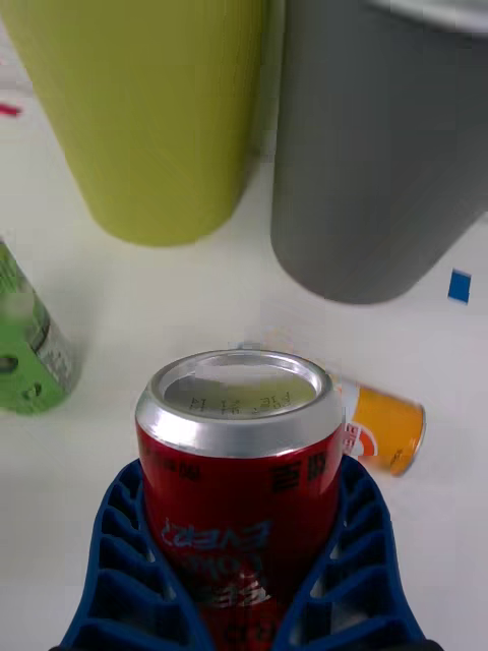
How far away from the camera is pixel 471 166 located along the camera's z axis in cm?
22.3

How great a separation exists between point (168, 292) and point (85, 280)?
3.00 inches

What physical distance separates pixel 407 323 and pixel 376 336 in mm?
34

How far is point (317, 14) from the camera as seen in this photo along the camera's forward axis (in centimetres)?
19.4

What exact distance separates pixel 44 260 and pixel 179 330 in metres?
0.149

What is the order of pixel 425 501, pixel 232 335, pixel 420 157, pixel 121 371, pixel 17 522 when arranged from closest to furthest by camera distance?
1. pixel 420 157
2. pixel 17 522
3. pixel 425 501
4. pixel 121 371
5. pixel 232 335

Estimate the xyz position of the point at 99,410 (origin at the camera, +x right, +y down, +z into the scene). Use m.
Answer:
(-0.108, 0.063, 0.298)

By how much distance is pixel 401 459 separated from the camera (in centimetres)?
25.0

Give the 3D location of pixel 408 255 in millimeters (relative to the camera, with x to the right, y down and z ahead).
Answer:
(127, -54, 305)

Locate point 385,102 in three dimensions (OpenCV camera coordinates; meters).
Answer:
(0.072, -0.113, 0.199)

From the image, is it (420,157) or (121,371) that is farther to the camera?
(121,371)

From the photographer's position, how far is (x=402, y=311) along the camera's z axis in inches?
14.39

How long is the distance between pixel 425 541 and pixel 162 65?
34.5cm

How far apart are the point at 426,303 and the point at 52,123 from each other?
1.147 feet

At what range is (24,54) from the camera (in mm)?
243

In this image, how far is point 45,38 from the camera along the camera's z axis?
0.221 metres

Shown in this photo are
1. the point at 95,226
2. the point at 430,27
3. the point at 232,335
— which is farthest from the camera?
the point at 95,226

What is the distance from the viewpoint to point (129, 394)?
30.7 cm

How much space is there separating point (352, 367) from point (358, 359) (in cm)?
1.0

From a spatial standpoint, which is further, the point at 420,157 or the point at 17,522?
the point at 17,522

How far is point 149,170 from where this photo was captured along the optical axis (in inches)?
11.91

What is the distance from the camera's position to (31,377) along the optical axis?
253 millimetres

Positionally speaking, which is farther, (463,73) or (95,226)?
(95,226)
